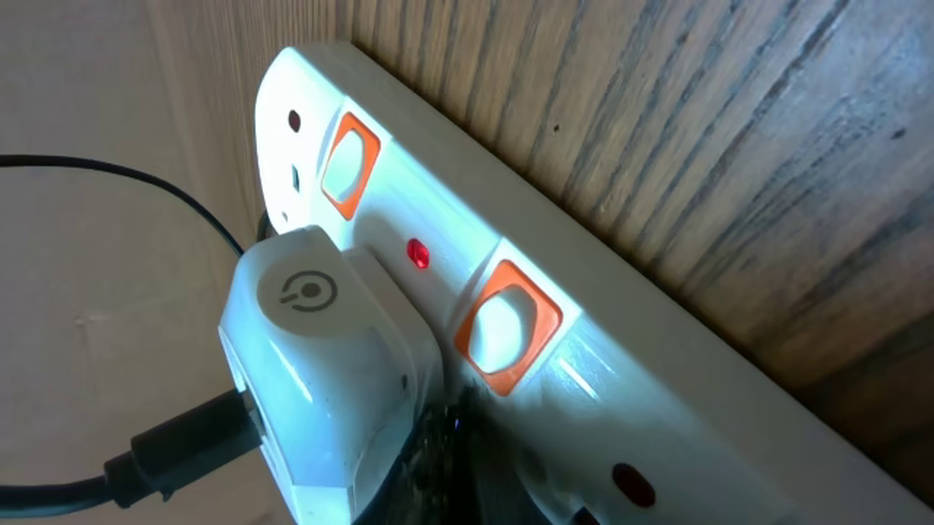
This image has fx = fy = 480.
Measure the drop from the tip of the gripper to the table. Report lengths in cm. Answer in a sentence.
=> The tool tip's height over the table is 3.0 cm.
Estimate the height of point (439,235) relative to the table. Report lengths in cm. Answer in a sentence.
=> Relative to the table, the height of point (439,235) is 2.1 cm.
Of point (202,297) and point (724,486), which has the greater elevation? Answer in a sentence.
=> The one that's higher is point (724,486).
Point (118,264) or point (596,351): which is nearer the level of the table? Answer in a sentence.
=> The one that's lower is point (596,351).
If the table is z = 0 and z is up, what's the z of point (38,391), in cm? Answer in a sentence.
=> Point (38,391) is 16.7 cm above the table.
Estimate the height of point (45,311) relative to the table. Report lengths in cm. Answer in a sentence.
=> Point (45,311) is 12.9 cm above the table.
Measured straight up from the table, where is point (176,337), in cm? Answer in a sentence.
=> Measured up from the table, point (176,337) is at 3.8 cm.
